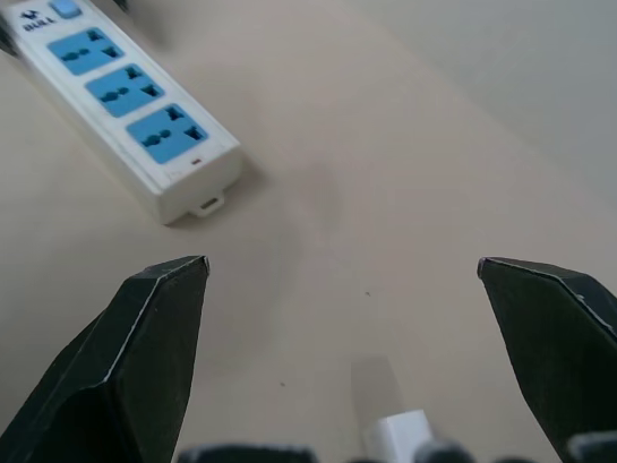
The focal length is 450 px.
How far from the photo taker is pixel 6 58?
297 mm

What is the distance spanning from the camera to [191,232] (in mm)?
254

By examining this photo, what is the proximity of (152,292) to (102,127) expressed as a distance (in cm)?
19.9

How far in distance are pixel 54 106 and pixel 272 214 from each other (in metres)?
0.156

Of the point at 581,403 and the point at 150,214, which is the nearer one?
the point at 581,403

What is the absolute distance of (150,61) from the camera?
269 millimetres

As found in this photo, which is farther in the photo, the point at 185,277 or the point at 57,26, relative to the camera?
the point at 57,26

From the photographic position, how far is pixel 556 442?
77mm

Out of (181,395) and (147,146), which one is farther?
(147,146)

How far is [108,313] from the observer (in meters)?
0.068

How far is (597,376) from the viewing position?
66 millimetres

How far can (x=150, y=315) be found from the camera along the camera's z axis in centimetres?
6.9

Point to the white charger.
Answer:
(397,438)

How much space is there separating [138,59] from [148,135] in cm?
6.2

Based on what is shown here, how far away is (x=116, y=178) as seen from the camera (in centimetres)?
26.4

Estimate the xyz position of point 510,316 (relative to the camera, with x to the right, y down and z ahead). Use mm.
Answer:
(41, 17, 91)

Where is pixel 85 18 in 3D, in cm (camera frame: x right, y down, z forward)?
(-14.2, -13.5, 28.1)
